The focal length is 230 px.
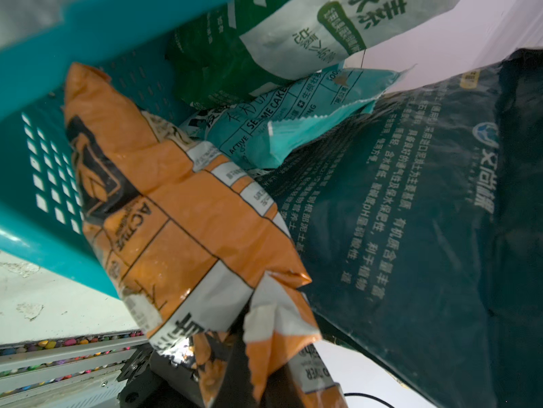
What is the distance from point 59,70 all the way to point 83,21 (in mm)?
16

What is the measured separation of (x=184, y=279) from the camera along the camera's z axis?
0.083 metres

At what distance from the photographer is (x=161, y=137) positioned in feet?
0.305

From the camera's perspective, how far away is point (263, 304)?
0.080 metres

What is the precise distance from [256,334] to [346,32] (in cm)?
15.7

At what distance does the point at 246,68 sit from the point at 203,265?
0.118 m

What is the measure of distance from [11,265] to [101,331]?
189 millimetres

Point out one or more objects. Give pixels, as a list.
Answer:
- small teal sachet (293, 120)

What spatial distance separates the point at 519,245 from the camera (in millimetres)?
92

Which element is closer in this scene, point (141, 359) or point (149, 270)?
point (149, 270)

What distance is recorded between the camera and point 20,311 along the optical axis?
207 mm

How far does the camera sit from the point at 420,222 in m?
0.102

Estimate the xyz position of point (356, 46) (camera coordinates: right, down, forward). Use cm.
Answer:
(5.7, -9.9, 15.6)

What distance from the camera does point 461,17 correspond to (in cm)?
38.7

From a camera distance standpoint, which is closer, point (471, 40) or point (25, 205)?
point (25, 205)

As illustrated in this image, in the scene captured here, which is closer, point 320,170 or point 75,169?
point 75,169

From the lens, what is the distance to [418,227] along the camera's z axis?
0.331 ft

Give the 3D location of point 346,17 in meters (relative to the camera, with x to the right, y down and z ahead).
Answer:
(0.040, -0.093, 0.124)
